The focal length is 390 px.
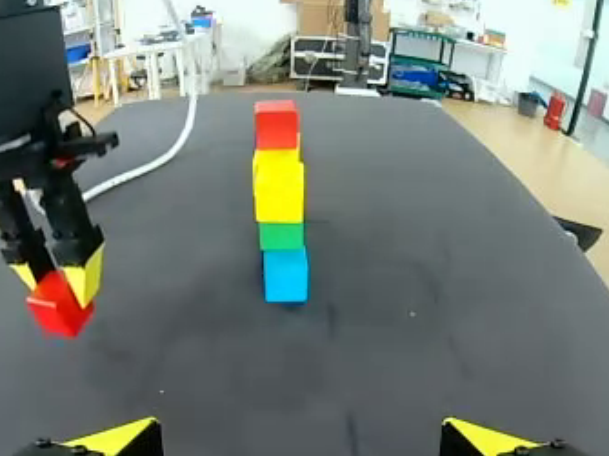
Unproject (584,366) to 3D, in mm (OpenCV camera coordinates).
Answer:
(213, 96, 220)

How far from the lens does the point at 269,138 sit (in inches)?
10.85

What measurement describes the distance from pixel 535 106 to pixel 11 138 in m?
4.933

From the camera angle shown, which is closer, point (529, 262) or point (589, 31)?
point (529, 262)

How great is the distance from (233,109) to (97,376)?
0.548 metres

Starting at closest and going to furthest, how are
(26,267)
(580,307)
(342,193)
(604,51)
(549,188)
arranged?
(26,267) < (580,307) < (342,193) < (549,188) < (604,51)

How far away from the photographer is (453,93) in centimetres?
404.3

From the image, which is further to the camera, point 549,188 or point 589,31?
point 589,31

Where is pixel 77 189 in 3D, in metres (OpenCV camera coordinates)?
(-0.124, -0.026, 0.185)

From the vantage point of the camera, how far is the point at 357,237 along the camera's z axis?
13.45 inches

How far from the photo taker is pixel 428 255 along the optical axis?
0.323 metres

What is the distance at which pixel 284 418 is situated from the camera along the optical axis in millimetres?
193

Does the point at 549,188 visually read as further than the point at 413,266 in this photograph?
Yes

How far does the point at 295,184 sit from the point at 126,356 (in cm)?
15.7

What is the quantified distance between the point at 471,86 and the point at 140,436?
4777mm

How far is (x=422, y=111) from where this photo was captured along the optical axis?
0.710 m

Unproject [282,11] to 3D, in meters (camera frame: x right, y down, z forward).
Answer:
(-0.243, -2.337, 3.647)

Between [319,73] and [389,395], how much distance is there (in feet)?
12.447

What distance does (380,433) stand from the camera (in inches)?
7.32

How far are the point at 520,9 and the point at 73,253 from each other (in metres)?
5.331

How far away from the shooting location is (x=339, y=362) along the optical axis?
0.228 metres

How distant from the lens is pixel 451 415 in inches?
7.66

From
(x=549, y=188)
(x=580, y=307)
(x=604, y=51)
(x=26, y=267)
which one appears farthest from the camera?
(x=604, y=51)
